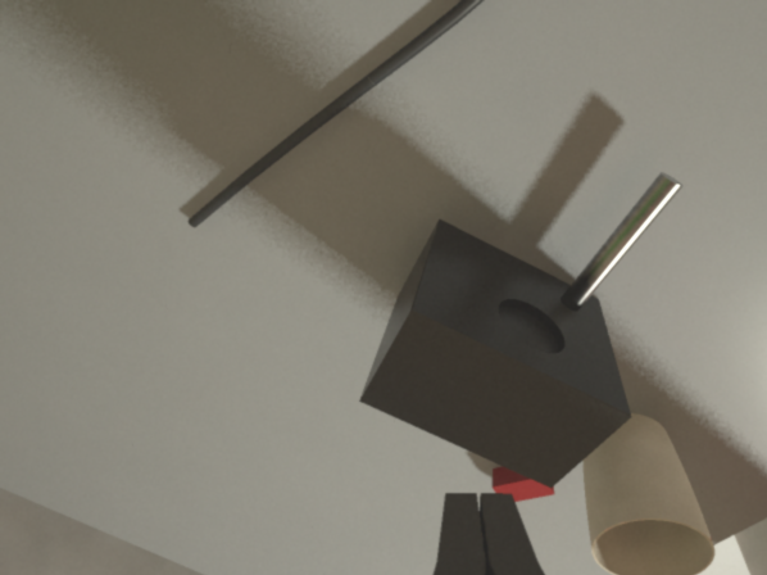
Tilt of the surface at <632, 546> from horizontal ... 89°
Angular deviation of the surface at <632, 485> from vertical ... 1°
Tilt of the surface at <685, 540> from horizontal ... 89°
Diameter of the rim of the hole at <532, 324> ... 0.031 metres
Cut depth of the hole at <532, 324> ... 0.004 metres
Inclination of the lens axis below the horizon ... 56°
